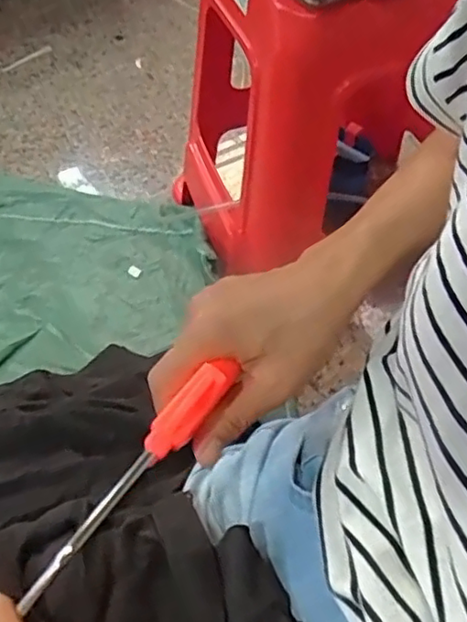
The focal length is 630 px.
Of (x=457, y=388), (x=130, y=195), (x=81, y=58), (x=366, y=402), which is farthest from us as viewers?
(x=81, y=58)

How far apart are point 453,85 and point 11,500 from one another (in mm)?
497

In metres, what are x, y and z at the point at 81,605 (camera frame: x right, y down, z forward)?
(-0.083, 0.159, 0.352)

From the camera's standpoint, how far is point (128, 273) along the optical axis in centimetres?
100.5

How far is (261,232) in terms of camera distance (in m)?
0.759

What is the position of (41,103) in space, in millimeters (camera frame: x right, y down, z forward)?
(-400, -432, 1249)

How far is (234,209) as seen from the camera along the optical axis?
33.41 inches

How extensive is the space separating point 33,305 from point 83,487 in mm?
439

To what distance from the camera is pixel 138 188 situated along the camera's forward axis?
1.133 metres

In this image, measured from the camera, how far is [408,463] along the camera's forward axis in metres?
0.331

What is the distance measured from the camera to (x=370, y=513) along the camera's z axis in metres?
0.330

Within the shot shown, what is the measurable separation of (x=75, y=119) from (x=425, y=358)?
110.1 centimetres

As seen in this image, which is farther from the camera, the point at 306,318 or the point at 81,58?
the point at 81,58

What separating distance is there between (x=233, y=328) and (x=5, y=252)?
2.602ft

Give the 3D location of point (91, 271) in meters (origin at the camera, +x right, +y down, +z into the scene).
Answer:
(-0.232, -0.065, 1.004)

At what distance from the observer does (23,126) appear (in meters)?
1.209

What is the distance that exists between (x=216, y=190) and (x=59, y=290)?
29.6cm

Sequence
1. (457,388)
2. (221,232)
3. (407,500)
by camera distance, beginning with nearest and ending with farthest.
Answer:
(457,388) → (407,500) → (221,232)

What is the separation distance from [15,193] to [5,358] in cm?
35.4

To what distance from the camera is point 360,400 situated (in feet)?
1.188

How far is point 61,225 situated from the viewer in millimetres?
1061

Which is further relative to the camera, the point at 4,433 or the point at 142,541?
the point at 4,433

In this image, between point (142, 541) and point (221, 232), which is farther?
point (221, 232)
